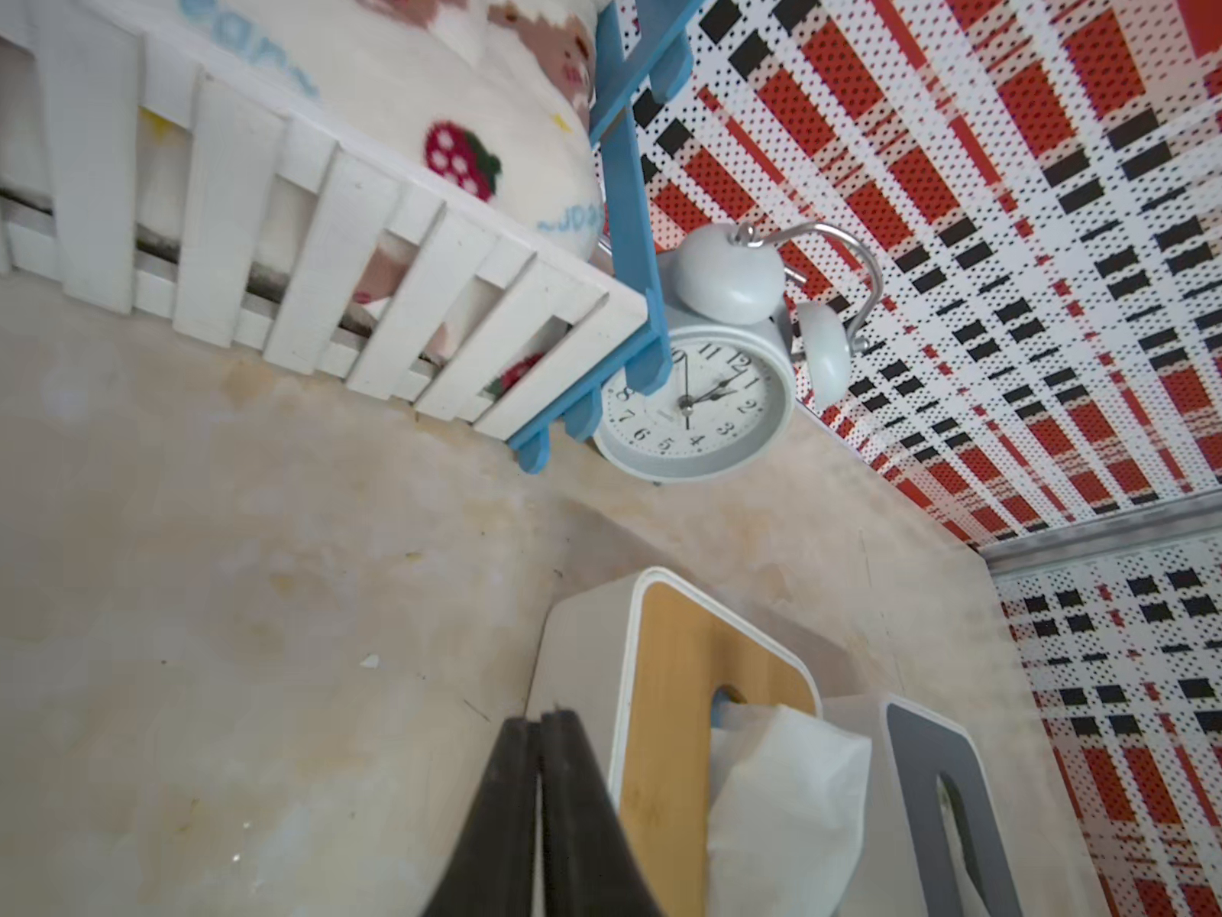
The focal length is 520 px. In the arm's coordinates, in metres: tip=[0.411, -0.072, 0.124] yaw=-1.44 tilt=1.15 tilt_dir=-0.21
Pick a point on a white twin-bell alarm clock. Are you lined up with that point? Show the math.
White twin-bell alarm clock: pixel (693, 431)
Spot straight below the gripper: (337, 771)
Gap right in the image ≈ 0.146 m
Gap up in the image ≈ 0.154 m
Image right, in the arm's axes = (cos(yaw), sin(yaw)) = (cos(-1.44), sin(-1.44)) = (0.130, -0.991)
Image up, in the arm's axes = (-sin(yaw), cos(yaw)) = (0.991, 0.130)
Move = gap right × image right + gap up × image up = 0.146 × (0.130, -0.991) + 0.154 × (0.991, 0.130) = (0.172, -0.125) m
New position = tip + move = (0.411, -0.072) + (0.172, -0.125) = (0.583, -0.197) m
Distance to move = √(0.172² + (-0.125)²) = 0.213 m
Lined up (within 0.02 m)? 0.213 ≥ 0.02, so no
